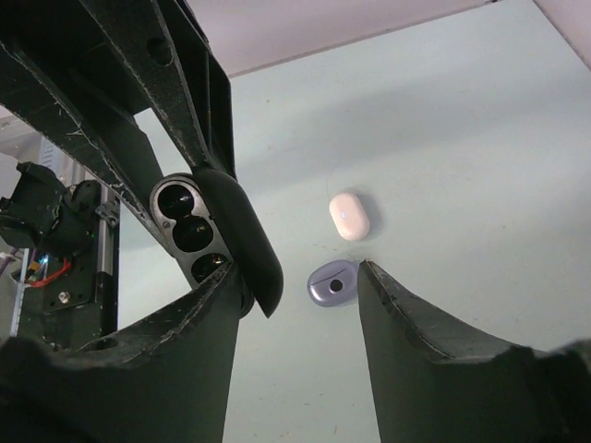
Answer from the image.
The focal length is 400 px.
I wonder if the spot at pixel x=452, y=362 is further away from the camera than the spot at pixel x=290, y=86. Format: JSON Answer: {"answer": false}
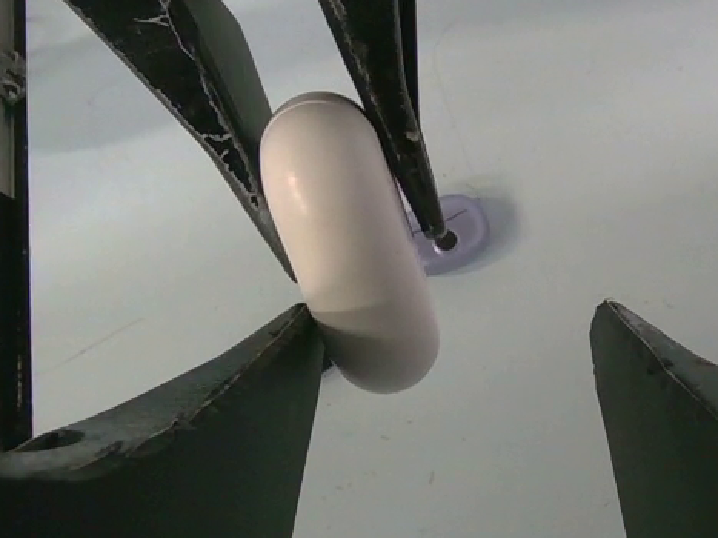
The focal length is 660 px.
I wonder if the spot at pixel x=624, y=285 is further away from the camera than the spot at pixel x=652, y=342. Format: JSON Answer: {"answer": true}
